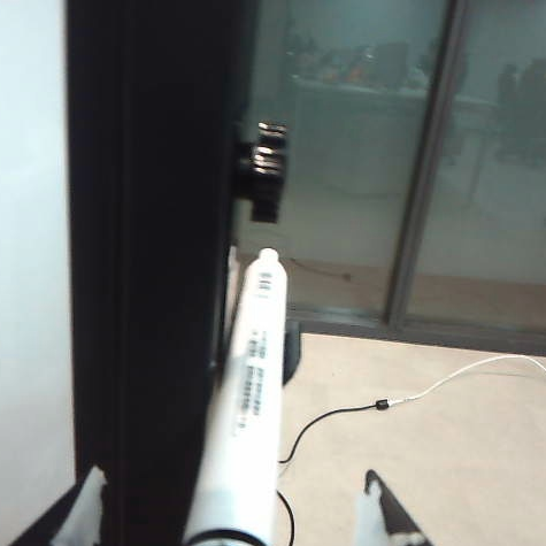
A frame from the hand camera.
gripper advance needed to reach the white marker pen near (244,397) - 19 millimeters
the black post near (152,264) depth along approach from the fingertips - 31 millimeters
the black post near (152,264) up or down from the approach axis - up
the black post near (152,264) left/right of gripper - left
